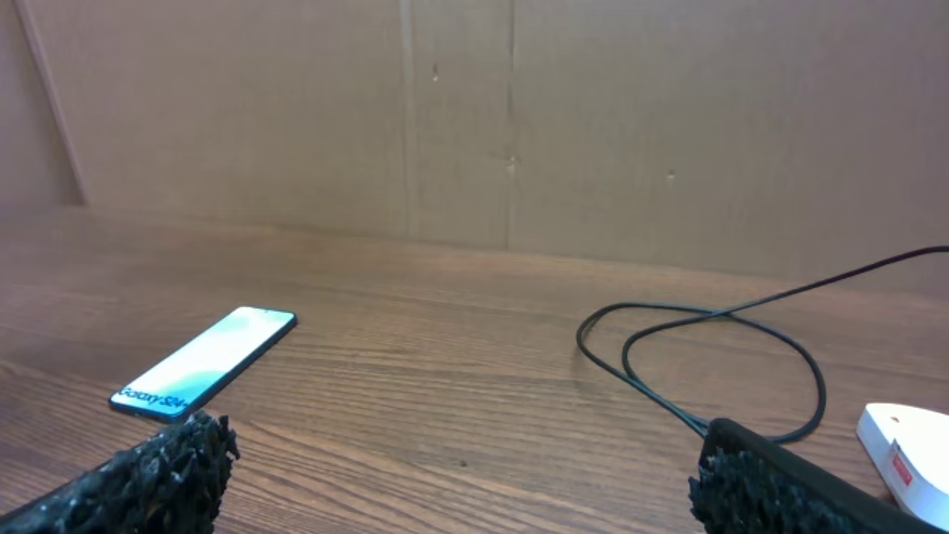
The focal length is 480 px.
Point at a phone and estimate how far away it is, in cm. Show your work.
Pixel: (180, 384)
Opposite edges: (135, 415), (284, 311)
Size in pixels = sqrt((284 - 135)**2 + (415 - 311)**2) = 182 px
True size ~ 15.6 cm
Depth = focal length * true size / size in pixels = 480 * 15.6 / 182 = 41.1 cm
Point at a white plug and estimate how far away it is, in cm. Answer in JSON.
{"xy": [900, 430], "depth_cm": 31.0}
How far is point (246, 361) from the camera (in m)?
0.431
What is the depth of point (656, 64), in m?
0.525
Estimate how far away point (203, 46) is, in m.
0.693
